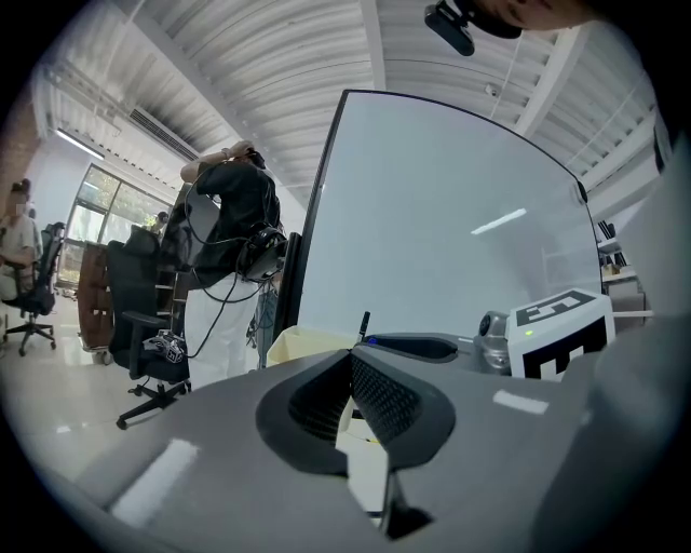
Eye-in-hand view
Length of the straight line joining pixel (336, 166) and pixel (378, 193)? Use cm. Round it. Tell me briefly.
~12 centimetres
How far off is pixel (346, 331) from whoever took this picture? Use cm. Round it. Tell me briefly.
Roughly 28 centimetres from the viewpoint.
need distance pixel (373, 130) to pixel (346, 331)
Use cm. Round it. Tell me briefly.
Roughly 50 centimetres.
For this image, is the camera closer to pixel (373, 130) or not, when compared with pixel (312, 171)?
yes
